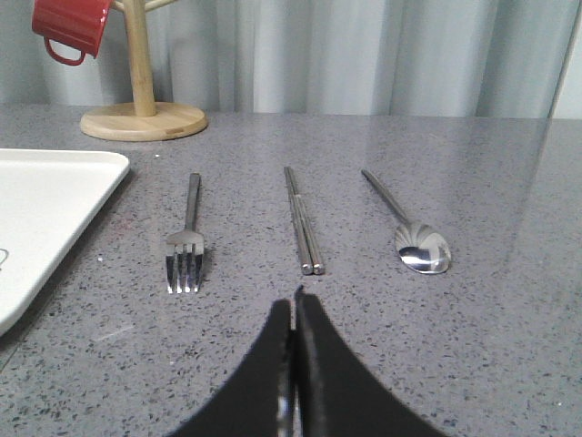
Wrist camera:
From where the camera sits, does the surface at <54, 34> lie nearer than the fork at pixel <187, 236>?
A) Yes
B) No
B
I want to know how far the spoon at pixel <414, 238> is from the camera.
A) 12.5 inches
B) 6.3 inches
A
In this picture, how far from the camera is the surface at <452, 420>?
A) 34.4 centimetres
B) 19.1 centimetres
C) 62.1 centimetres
B
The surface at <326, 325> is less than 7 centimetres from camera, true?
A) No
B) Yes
A
